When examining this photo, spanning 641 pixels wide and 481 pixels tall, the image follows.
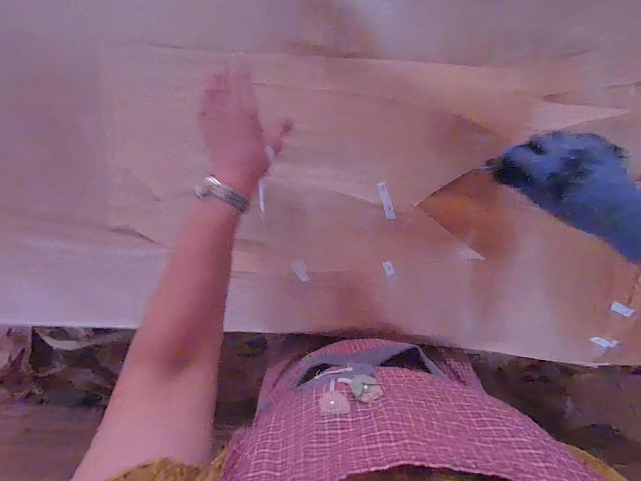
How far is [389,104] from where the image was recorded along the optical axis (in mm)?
438

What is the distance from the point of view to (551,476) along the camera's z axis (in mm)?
167

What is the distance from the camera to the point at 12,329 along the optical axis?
12.68 inches

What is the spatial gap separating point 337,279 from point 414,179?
7.95 inches

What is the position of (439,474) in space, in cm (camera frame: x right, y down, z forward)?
(6.7, 13.2, 16.6)

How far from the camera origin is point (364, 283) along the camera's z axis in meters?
0.492

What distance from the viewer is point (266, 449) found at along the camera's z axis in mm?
191

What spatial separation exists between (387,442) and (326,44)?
47.3 cm

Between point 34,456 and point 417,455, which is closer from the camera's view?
point 417,455

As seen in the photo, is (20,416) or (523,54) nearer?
(20,416)

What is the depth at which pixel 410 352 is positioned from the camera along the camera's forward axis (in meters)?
0.402

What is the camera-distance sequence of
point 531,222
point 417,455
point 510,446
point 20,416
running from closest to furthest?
1. point 417,455
2. point 510,446
3. point 20,416
4. point 531,222

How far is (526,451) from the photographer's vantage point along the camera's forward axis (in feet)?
0.598

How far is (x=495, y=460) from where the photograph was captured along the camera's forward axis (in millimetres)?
170

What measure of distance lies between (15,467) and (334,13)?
689 mm

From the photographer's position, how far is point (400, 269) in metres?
0.483

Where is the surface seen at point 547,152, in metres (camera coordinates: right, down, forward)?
(0.264, -0.102, 0.343)

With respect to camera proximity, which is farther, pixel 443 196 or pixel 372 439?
pixel 443 196

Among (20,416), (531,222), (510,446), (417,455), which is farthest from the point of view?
(531,222)

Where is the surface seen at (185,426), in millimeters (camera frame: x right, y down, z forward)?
(-121, 166, 262)

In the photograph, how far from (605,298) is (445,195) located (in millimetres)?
318

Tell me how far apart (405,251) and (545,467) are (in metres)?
0.324

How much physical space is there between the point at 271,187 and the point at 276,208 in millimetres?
34
